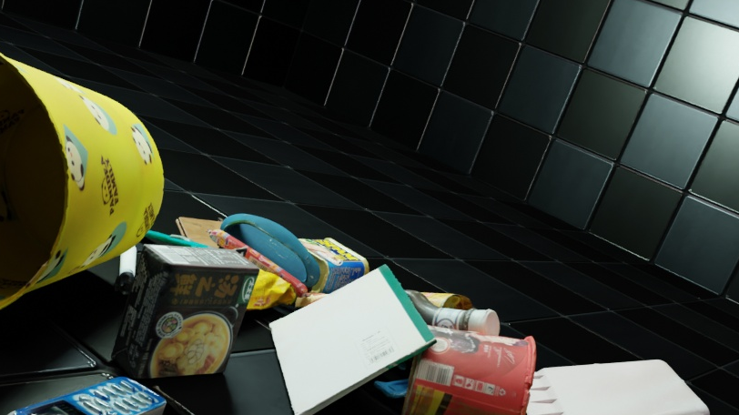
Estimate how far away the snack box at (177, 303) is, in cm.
76.5
